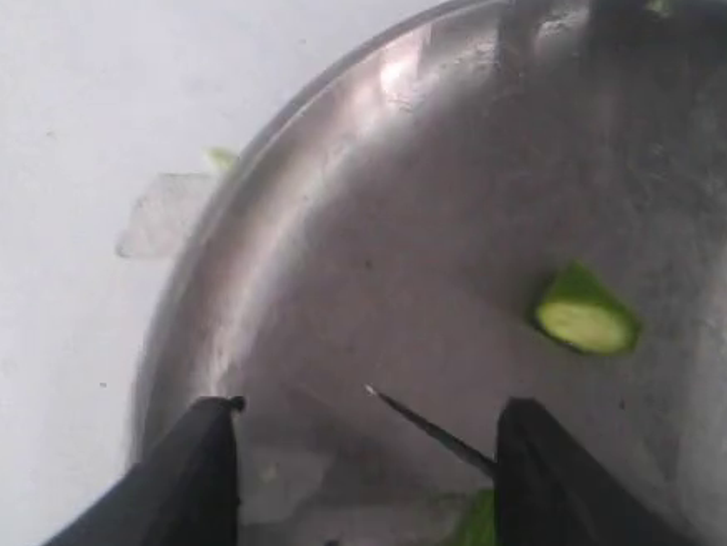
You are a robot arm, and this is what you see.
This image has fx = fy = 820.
<question>From the camera, how far is point (x=80, y=282) in cm?</question>
<answer>18.0</answer>
<question>How far do you reckon point (x=724, y=388) is from point (x=348, y=435) in cm?</question>
<answer>9.8</answer>
<question>What's the as-the-crow-flies distance from the small cut slice @ (x=584, y=315) to point (x=325, y=523) in cm?</question>
<answer>7.6</answer>
